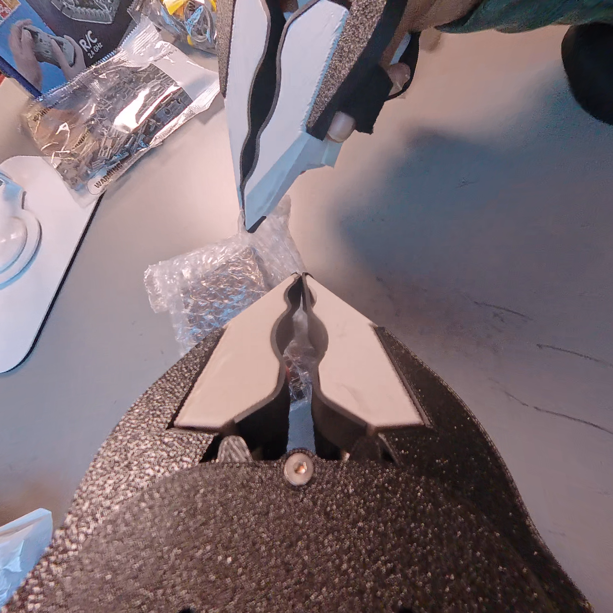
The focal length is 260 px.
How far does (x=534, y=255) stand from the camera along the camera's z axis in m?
0.171

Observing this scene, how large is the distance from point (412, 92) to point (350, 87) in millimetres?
173

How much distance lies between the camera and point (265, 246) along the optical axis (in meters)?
0.164

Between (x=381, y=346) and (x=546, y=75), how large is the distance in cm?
28.2

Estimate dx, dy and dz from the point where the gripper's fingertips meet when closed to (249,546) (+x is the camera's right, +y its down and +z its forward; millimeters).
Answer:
(-9, 54, -110)

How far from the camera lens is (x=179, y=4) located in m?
0.266

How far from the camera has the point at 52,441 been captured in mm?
201

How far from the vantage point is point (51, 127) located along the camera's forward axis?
0.276 metres

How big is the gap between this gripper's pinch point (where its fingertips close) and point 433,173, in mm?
142

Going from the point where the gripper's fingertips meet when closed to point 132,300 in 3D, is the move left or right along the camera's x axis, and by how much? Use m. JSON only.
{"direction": "left", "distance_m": 0.151}

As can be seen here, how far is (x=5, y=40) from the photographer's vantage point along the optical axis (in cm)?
26.8

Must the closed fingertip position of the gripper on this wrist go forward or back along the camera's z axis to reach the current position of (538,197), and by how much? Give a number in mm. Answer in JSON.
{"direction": "forward", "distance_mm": 28}

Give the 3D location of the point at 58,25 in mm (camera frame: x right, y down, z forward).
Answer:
(-279, -317, 289)

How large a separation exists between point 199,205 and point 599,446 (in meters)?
0.323

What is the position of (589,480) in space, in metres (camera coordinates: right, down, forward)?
(0.150, 0.092, 0.137)

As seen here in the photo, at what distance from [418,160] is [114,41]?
0.429 meters

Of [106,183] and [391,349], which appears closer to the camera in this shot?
[391,349]

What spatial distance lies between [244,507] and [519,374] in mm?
178

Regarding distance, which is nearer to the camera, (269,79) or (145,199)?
(269,79)

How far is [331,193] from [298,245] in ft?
0.173

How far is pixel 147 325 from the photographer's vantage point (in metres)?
0.213

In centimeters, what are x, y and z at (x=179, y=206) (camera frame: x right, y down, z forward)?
(-11.9, -9.4, 24.1)

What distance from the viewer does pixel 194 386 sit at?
0.242 feet

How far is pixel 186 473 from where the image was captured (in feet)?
0.169

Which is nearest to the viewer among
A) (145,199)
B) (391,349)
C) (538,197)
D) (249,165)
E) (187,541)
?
(187,541)

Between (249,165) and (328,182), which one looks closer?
(249,165)

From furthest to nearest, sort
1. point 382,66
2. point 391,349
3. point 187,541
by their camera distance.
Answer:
point 382,66 → point 391,349 → point 187,541
